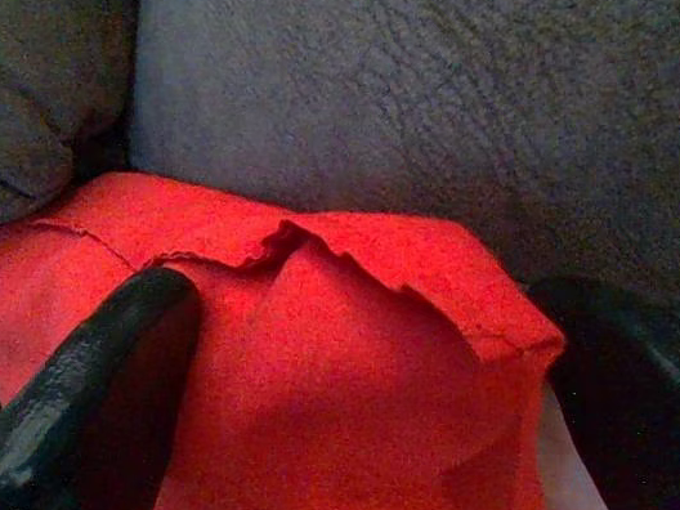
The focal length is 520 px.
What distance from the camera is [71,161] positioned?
18.7 centimetres

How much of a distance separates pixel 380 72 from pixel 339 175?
0.03 meters

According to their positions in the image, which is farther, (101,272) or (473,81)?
(101,272)

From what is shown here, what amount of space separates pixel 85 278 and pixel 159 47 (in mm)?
84

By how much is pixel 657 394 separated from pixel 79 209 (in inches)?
6.76

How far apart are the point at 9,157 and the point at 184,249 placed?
0.330 ft

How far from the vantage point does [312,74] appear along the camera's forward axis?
119 mm

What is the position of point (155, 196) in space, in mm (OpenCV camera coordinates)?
(-57, -18, 159)

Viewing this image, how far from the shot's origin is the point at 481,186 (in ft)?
0.32

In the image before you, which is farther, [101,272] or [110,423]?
[101,272]

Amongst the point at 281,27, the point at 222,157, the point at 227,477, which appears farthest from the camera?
the point at 222,157

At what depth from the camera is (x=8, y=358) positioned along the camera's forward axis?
0.15m

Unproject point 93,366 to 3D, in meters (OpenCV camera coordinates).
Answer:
(-0.032, 0.014, 0.067)

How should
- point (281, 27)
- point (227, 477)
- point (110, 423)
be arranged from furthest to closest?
point (281, 27) → point (227, 477) → point (110, 423)

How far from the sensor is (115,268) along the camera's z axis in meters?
0.13

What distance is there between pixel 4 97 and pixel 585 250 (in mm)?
174

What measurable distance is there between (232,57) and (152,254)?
0.190 ft

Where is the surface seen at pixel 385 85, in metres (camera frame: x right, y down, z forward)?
(0.009, -0.034, 0.104)

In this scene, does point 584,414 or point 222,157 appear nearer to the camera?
point 584,414

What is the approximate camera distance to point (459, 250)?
0.267 feet

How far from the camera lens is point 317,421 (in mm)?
83

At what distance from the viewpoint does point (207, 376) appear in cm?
9.2

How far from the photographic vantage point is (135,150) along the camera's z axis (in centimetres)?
19.5
